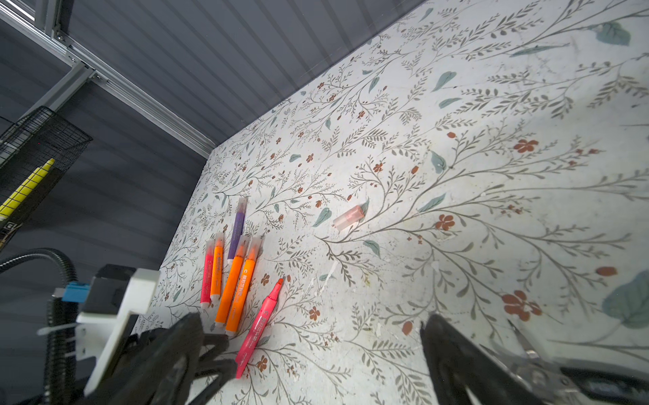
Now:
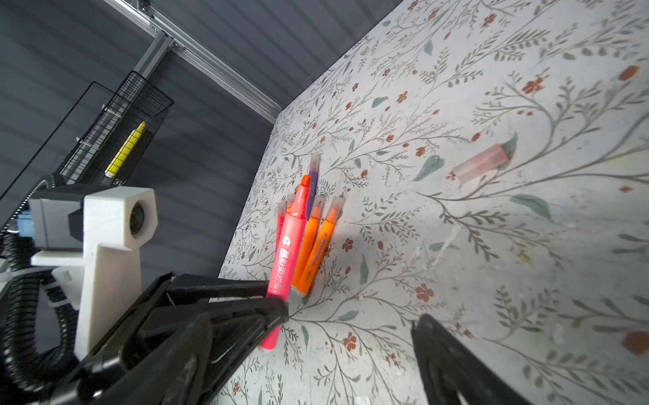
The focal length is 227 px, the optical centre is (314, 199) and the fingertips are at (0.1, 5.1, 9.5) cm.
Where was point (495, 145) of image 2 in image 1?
[357, 205]
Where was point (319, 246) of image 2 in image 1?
[242, 282]
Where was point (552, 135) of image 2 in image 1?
[384, 202]
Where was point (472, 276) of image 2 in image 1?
[341, 297]
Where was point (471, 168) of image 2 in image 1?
[344, 221]
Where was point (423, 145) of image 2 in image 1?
[320, 199]
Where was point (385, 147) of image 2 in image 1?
[296, 197]
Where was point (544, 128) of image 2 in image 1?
[381, 197]
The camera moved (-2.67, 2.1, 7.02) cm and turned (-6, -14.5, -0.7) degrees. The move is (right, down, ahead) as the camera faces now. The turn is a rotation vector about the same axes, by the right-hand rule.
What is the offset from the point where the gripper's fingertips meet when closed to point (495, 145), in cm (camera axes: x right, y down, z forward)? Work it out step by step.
In image 1: (357, 205)
Lens distortion: small
With the camera's turn undone = (357, 205) rotated by (6, 14.5, 0.7) degrees = (421, 181)
Disparity in x = 421 - 495 = -74 px
Pixels from centre = 421 - 314 = 107 px
Depth = (focal length × move right - pixels from centre × move ahead) / disparity = (227 × (-2.67) - 107 × 7.02) / (-74) = (-606.09 - 751.14) / (-74) = -1357.23 / (-74) = 18.3 cm
Right of the camera ≈ 14.6 cm
Down from the camera ≈ -4.0 cm
Offset = (right, down, depth) - fingertips = (14.6, -4.0, 18.3) - (0.1, 5.1, 9.5) = (14.5, -9.1, 8.8) cm
Is that point where the fingertips would close? no
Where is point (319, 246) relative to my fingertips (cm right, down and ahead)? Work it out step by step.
In image 1: (242, 282)
Lens distortion: small
With the camera's turn undone = (242, 282) rotated by (6, 14.5, 0.7) degrees = (302, 252)
Disparity in x = 302 - 319 = -17 px
Pixels from centre = 302 - 314 = -12 px
Depth = (focal length × move right - pixels from centre × move ahead) / disparity = (227 × (-2.67) - (-12) × 7.02) / (-17) = (-606.09 - (-84.24)) / (-17) = -521.85 / (-17) = 30.7 cm
Right of the camera ≈ 0.7 cm
Down from the camera ≈ 6.0 cm
Offset = (right, down, depth) - fingertips = (0.7, 6.0, 30.7) - (0.1, 5.1, 9.5) = (0.6, 0.9, 21.2) cm
Is that point where the fingertips would close? no
